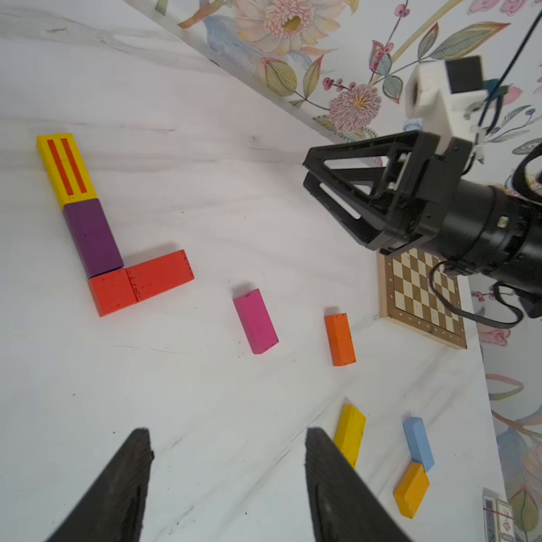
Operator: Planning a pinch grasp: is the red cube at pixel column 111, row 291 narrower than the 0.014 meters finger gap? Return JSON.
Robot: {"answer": false}
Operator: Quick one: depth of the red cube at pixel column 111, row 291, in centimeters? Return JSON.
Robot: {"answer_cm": 25.7}
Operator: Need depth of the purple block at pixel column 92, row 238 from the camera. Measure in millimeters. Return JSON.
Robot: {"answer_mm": 260}
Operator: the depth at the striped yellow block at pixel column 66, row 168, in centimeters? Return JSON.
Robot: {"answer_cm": 26.1}
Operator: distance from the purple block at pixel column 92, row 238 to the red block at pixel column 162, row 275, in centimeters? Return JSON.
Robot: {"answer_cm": 6.5}
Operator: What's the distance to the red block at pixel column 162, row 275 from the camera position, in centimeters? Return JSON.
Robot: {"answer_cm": 28.5}
